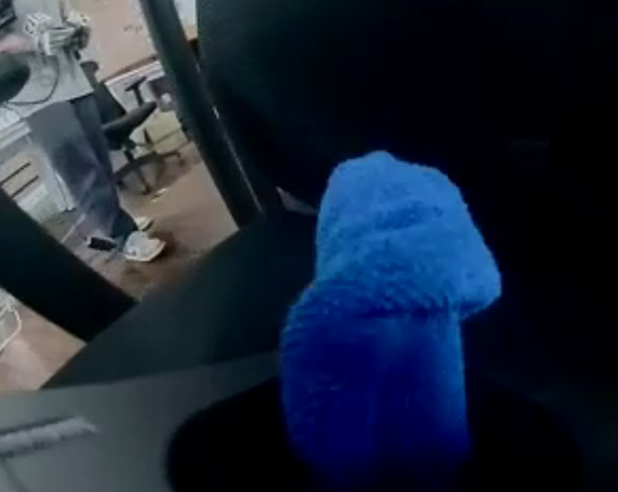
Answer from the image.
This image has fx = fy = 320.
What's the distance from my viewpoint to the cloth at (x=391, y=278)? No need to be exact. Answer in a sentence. The cloth at (x=391, y=278) is at a depth of 7 centimetres.
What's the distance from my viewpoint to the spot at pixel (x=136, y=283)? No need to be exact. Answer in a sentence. The spot at pixel (x=136, y=283) is at a depth of 132 centimetres.
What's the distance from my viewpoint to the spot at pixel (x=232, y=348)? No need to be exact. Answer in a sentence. The spot at pixel (x=232, y=348) is at a depth of 21 centimetres.
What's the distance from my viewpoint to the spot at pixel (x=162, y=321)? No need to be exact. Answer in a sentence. The spot at pixel (x=162, y=321) is at a depth of 24 centimetres.
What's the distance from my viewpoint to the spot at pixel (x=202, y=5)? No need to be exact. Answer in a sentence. The spot at pixel (x=202, y=5) is at a depth of 18 centimetres.
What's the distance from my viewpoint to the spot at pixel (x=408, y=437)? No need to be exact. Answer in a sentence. The spot at pixel (x=408, y=437) is at a depth of 7 centimetres.
